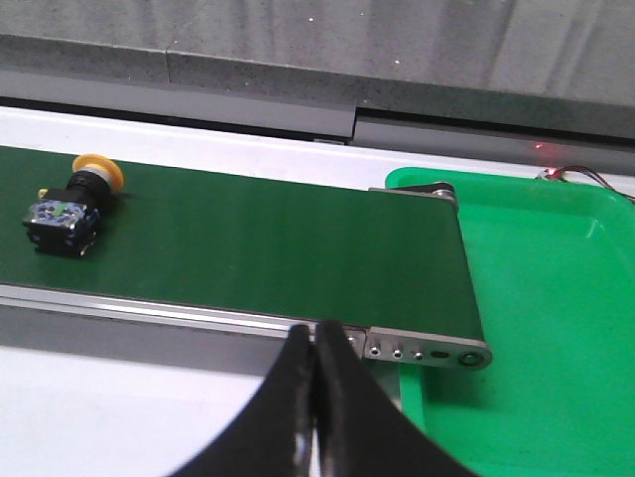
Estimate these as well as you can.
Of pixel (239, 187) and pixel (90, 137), pixel (239, 187) is higher.
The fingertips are 216 mm off the tabletop.
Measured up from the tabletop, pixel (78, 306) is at 57 mm.
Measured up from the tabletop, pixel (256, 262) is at 65 mm.
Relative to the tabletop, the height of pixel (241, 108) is 36 mm.
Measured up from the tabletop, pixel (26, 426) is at 0 mm.
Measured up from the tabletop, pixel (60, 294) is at 65 mm.
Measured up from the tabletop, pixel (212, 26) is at 97 mm.
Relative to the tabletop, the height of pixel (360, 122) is 32 mm.
